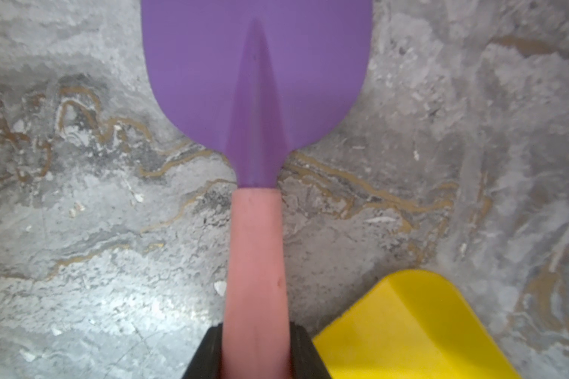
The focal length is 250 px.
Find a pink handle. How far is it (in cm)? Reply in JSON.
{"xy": [255, 371], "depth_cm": 6.7}
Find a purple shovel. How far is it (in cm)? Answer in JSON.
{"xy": [258, 44], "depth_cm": 8.3}
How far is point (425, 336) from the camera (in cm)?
9.7
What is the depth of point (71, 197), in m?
0.103
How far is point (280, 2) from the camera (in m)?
0.082
